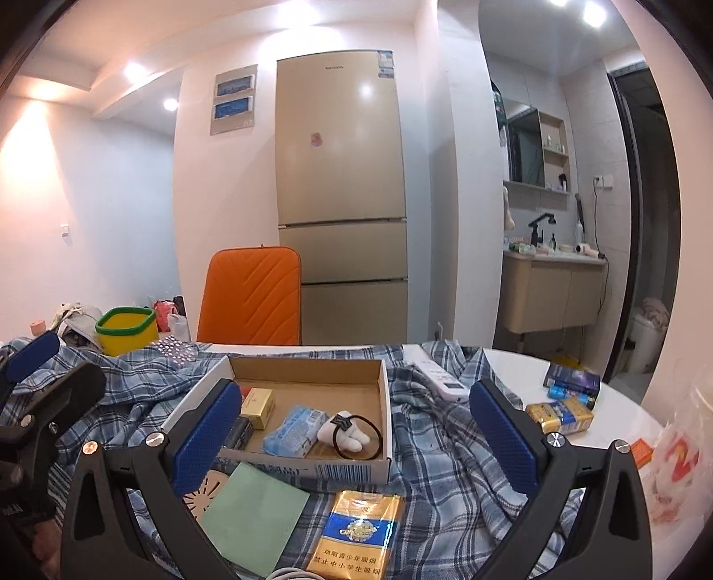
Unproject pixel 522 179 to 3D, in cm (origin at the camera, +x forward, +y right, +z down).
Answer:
(139.4, 106.0, -78.0)

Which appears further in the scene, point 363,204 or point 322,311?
point 322,311

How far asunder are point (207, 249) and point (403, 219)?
1.273 m

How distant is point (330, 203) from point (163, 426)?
97.0 cm

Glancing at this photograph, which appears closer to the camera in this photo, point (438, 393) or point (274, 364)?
point (438, 393)

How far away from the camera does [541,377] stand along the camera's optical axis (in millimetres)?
358

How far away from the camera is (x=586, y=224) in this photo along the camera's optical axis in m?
1.382

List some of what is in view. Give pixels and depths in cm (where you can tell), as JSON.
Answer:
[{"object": "mirror cabinet", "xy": [527, 149]}, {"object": "black tap", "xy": [534, 232], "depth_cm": 146.3}, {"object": "blue tissue pack", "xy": [293, 430], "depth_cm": 25.4}]

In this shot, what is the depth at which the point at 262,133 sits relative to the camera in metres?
1.377

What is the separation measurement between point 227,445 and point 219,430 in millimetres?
197

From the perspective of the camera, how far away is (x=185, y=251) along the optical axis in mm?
1579

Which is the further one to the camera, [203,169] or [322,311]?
[203,169]

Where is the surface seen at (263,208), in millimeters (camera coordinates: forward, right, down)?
(1513, -561, -557)

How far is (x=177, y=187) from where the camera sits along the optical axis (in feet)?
4.762

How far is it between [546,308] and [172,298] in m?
3.760

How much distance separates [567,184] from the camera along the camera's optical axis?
1.389 meters

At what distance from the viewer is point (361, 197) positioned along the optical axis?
1.025m

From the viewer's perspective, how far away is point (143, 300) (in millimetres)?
2466
